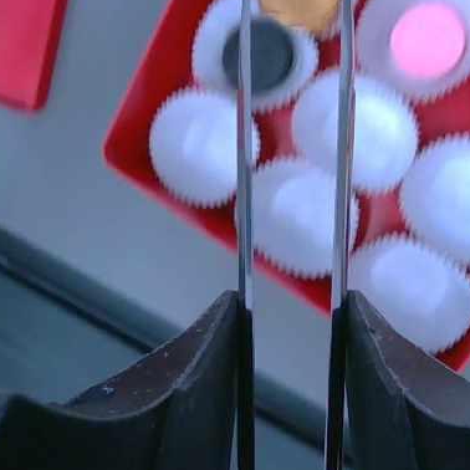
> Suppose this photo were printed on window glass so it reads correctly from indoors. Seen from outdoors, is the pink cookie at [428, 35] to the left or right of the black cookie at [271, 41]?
Left.
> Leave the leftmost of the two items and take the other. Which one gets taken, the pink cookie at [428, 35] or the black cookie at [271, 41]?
The pink cookie.
